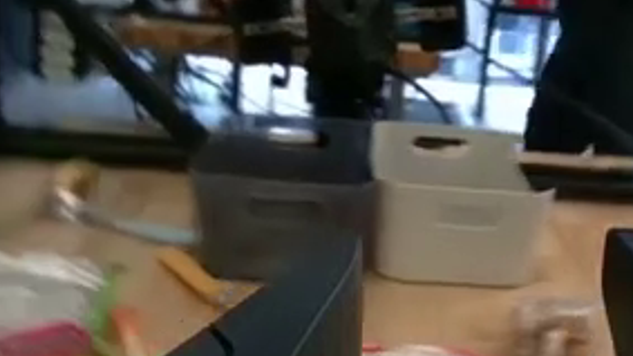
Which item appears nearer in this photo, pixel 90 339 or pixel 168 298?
pixel 90 339

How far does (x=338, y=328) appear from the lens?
0.085 m

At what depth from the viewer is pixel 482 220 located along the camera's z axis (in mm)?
542

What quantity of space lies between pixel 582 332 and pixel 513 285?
12.1 cm

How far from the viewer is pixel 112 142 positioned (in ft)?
2.688

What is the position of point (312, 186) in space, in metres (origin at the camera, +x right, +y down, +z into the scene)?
(-0.001, 0.006, 0.527)

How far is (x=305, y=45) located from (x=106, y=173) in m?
0.278

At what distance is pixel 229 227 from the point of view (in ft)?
1.776

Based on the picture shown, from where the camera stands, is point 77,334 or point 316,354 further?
point 77,334

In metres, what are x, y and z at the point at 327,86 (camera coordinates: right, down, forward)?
(0.013, -0.091, 0.724)

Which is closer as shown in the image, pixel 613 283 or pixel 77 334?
pixel 613 283

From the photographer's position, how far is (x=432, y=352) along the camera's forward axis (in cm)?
40.2

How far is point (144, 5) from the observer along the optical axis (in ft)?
6.803

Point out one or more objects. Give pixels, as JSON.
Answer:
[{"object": "table", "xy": [613, 332]}]

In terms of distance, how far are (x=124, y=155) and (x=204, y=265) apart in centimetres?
27.1

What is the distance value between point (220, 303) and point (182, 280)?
5.0 centimetres

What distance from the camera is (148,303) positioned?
52.1 centimetres

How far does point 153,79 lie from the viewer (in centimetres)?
75.8
